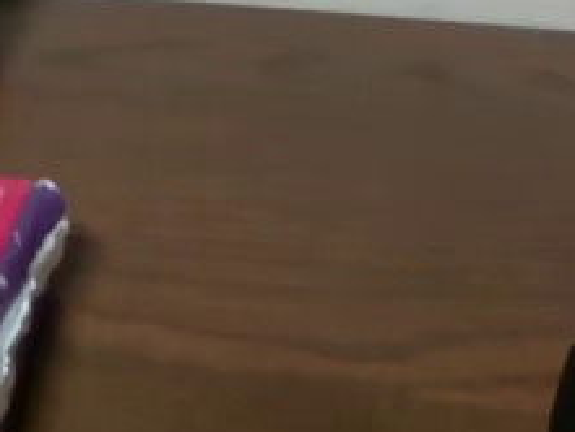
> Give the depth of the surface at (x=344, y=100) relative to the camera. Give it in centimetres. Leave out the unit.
49.7
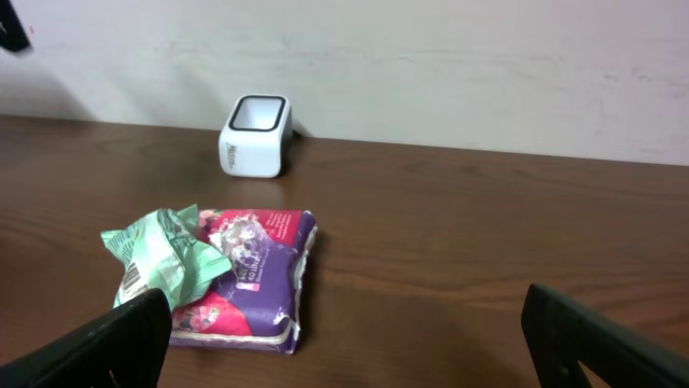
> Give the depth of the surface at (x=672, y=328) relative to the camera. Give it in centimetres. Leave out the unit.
28.1
